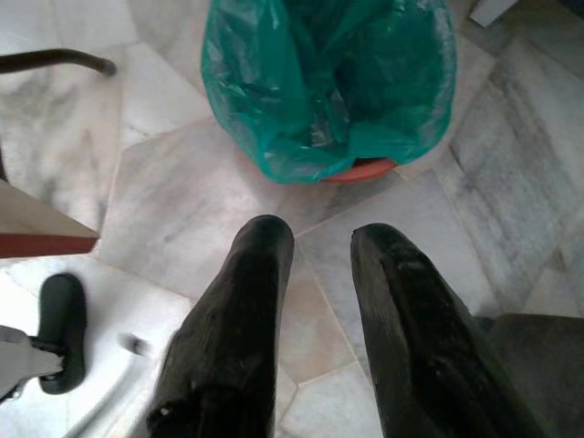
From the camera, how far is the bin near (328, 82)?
About 60.0 centimeters.
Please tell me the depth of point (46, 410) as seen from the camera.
About 61.2 centimeters.
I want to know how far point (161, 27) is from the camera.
About 64.2 centimeters.
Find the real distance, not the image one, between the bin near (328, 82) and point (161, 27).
About 31.2 centimeters.
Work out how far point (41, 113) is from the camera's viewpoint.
About 62.5 centimeters.
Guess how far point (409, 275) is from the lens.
About 6.7 centimeters.
